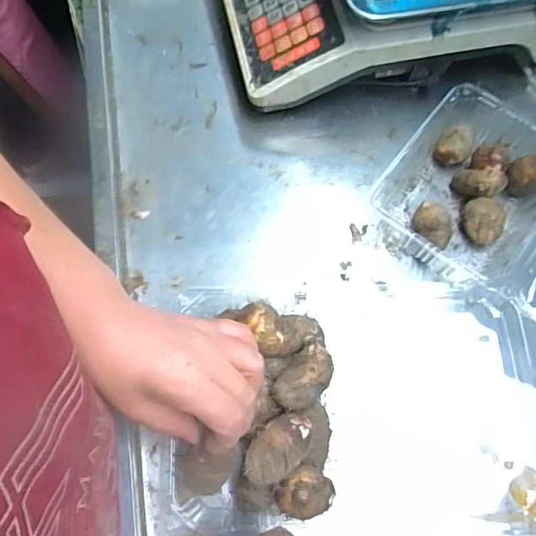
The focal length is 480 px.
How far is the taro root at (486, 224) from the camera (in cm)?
44.5
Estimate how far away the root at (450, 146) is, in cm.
47.3
